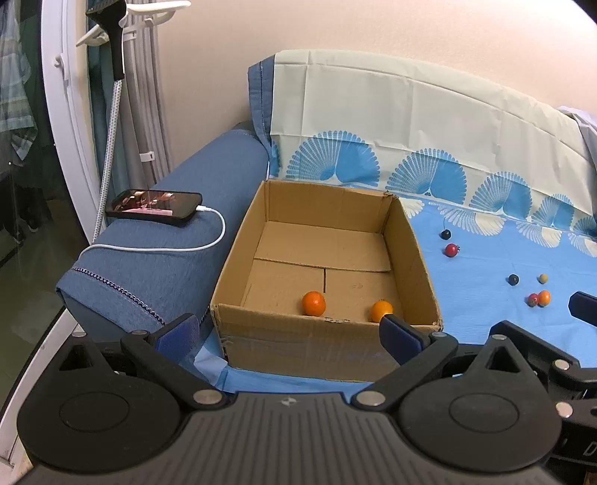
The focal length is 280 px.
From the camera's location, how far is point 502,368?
0.227ft

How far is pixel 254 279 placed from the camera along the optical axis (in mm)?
480

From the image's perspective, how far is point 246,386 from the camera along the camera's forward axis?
1.147 feet

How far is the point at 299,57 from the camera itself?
2.134 ft

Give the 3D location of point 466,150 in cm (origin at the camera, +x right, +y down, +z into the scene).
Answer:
(53.1, -29.8, 68.1)

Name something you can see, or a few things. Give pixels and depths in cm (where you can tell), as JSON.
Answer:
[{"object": "white charging cable", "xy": [156, 247]}, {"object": "open cardboard box", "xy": [328, 335], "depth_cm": 30.6}, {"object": "dark berry", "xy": [513, 280], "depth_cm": 49.9}, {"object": "phone", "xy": [153, 202], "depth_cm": 40.0}, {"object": "blue patterned sheet", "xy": [485, 269], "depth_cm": 54.8}, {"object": "dark cherry", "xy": [444, 234], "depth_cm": 63.0}]

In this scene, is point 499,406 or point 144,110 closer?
point 499,406

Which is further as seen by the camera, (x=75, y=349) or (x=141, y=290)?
(x=141, y=290)

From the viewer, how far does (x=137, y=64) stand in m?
0.680

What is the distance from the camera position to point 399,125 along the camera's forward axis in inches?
27.07

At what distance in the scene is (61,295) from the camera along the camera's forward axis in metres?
0.263

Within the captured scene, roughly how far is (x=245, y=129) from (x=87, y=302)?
27.69 inches

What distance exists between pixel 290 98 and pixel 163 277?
2.022ft

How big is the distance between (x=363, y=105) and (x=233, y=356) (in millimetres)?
695

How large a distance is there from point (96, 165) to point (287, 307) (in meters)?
0.941

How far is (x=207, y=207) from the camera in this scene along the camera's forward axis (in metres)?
0.442

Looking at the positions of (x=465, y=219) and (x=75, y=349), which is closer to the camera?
(x=75, y=349)

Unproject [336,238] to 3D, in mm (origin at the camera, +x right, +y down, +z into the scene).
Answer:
(96, -22, 583)
